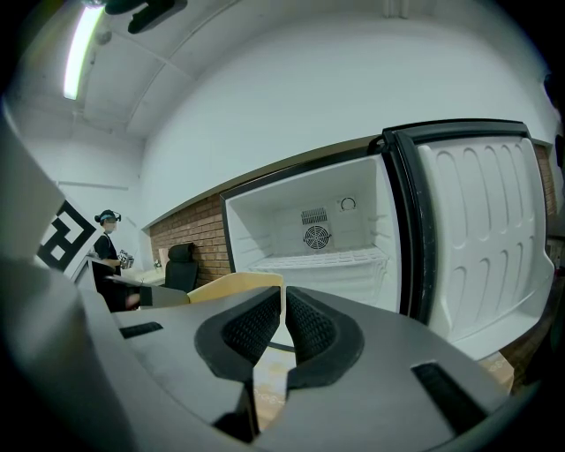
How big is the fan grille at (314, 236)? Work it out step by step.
Physical span ≈ 8.3 cm
Opposite edges: (306, 232), (328, 243)
Span in the image = √((328 - 306)² + (243 - 232)²) = 25 px
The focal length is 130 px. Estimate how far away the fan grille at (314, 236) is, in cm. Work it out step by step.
Depth = focal length · physical span / span in the image = 130 · 8.3 / 25 = 43.2 cm
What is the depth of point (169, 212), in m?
1.097
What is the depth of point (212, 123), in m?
0.796
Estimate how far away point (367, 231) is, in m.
0.388
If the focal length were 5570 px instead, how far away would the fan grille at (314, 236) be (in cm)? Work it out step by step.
Depth = focal length · physical span / span in the image = 5570 · 8.3 / 25 = 1849.2 cm
